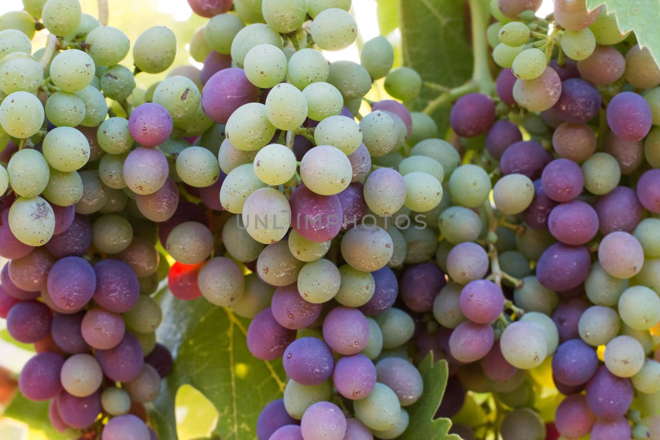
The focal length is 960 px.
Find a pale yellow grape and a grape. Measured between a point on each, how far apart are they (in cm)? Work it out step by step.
Pale yellow grape: at (267, 215), depth ≈ 24.4 cm
Grape: at (154, 49), depth ≈ 29.1 cm
Offset in the image plane ≈ 6.3 cm
Depth offset = 29.1 - 24.4 = 4.7 cm
Straight-line distance = √(offset in the image plane² + depth offset²) = √(6.3² + 4.7²) = 7.9 cm
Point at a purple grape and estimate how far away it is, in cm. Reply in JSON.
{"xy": [71, 283], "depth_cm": 27.4}
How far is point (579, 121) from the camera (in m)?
0.294
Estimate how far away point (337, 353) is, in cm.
27.7
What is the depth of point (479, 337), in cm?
28.5
